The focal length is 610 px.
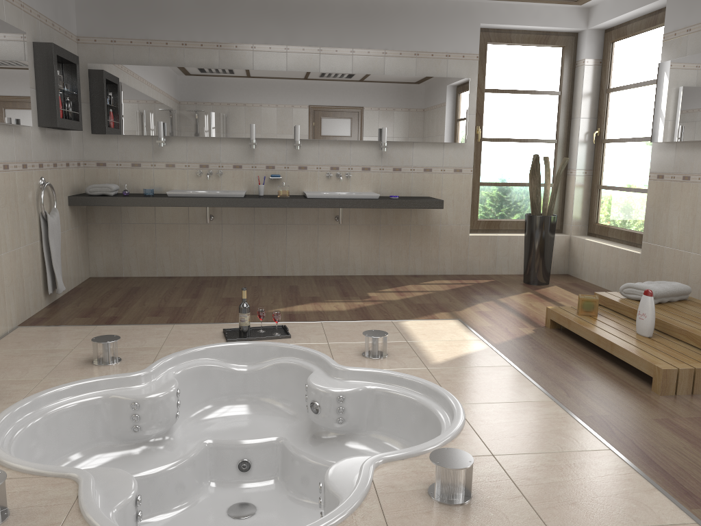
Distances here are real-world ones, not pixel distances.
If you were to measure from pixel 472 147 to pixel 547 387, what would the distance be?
3.33 metres

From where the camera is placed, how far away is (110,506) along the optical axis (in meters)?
2.06

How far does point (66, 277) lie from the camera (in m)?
4.97

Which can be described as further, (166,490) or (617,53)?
(617,53)

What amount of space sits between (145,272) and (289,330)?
229cm

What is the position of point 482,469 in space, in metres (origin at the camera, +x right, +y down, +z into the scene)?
(0.49, 0.77, 2.26)

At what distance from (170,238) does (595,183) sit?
418cm

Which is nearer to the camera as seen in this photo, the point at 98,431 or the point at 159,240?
the point at 98,431

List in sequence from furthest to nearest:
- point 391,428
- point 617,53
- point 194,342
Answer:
point 617,53
point 194,342
point 391,428

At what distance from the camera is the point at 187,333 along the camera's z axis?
3919 millimetres

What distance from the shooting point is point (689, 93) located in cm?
433

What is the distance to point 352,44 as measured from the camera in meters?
5.60

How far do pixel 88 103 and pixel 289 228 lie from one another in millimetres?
2090

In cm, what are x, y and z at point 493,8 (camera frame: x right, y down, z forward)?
(134, -240, 572)

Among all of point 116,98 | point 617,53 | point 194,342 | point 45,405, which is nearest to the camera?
point 45,405

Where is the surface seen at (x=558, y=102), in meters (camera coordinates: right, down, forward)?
(2.11, -1.63, 6.15)

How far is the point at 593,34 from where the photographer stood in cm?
589

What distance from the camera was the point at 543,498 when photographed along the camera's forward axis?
2070mm

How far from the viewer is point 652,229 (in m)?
4.89

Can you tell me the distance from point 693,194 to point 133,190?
15.2 ft

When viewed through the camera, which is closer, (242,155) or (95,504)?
(95,504)

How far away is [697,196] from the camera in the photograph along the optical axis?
14.3ft

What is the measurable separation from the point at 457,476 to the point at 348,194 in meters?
3.67
